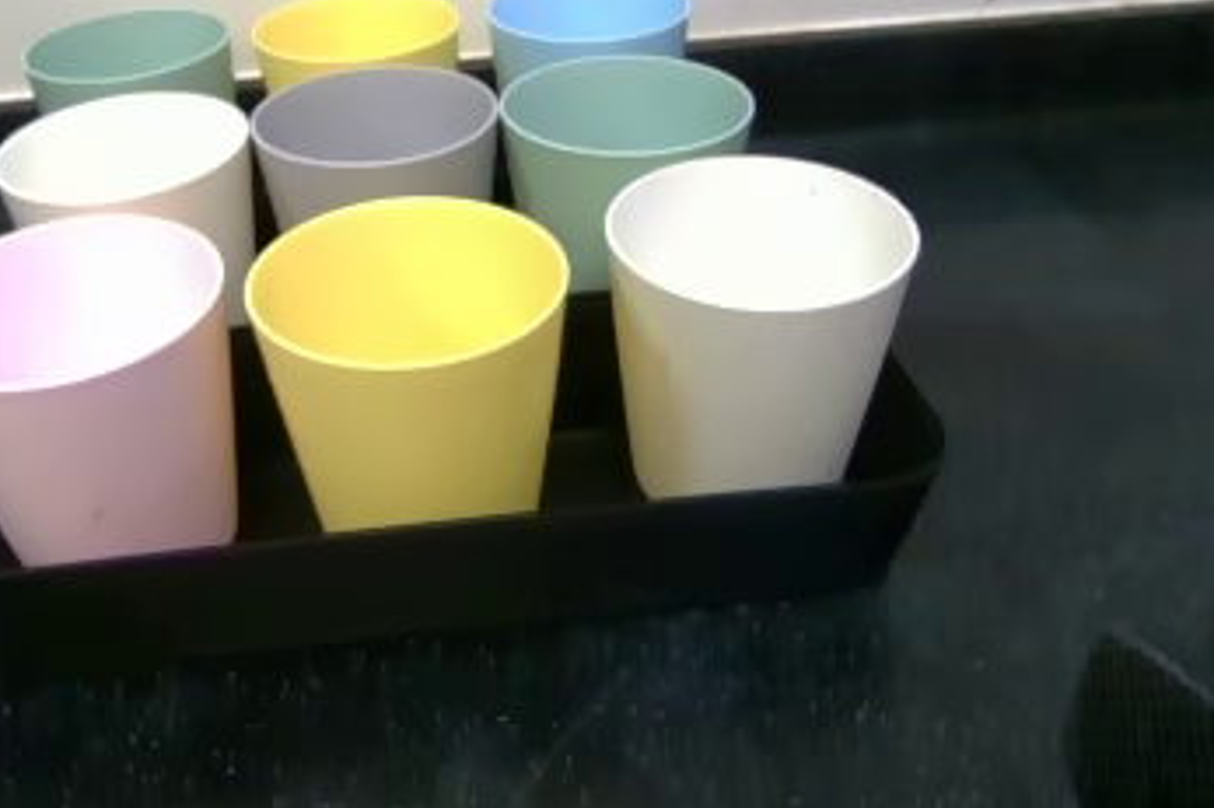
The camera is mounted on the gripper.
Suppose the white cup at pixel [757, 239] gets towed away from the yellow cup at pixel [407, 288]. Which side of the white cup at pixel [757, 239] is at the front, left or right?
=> Right
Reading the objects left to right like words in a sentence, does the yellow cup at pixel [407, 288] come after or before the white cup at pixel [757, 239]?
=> Before
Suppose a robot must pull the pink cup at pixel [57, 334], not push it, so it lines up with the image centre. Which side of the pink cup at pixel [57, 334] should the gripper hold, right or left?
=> Right
